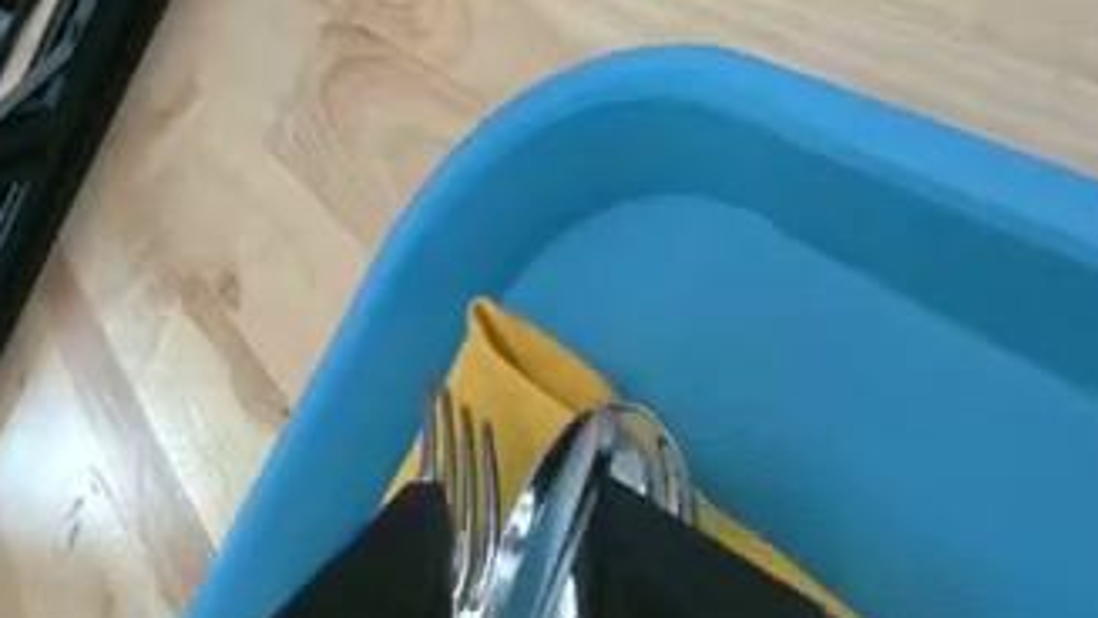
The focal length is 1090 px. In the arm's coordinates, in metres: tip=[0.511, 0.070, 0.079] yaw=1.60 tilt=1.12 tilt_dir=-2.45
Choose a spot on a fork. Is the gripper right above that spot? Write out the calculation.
Fork: at (475, 475)
Where the gripper would land: (902, 611)
Offset right in the image ≈ -0.058 m
Offset up in the image ≈ 0.029 m
Image right, in the arm's axes = (cos(yaw), sin(yaw)) = (cos(1.60), sin(1.60)) = (-0.029, 1.000)
Image up, in the arm's axes = (-sin(yaw), cos(yaw)) = (-1.000, -0.029)
Move = offset right * image right + offset up * image up = -0.058 * (-0.029, 1.000) + 0.029 * (-1.000, -0.029) = (-0.027, -0.059) m
New position = tip + move = (0.511, 0.070) + (-0.027, -0.059) = (0.484, 0.011) m
Distance to move = sqrt((-0.027)^2 + (-0.059)^2) = 0.065 m
Lined up (within 0.02 m)? 0.065 >= 0.02, so no
